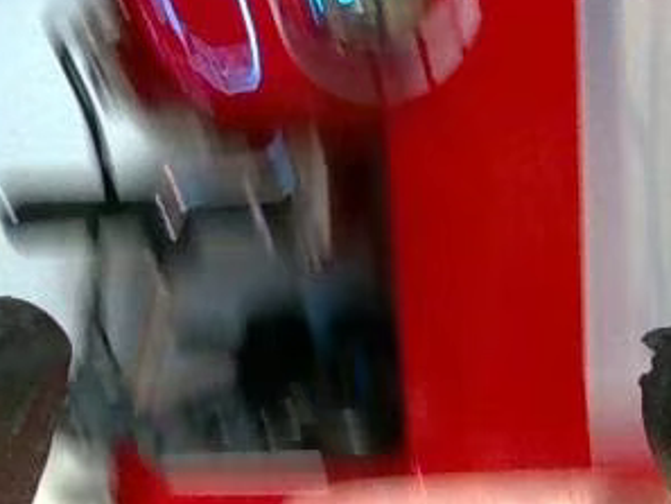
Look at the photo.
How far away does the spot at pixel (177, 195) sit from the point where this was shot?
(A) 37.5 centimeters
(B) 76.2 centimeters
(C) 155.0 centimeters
A

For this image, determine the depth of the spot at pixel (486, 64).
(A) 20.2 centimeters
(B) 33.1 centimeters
B

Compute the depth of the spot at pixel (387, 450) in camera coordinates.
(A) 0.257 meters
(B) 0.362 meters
B

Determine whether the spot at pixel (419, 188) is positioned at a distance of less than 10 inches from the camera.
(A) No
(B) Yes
A

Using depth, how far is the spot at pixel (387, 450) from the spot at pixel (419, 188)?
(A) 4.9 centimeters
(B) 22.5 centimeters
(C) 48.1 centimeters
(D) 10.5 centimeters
D

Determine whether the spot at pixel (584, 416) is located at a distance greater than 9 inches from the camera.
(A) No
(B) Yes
B

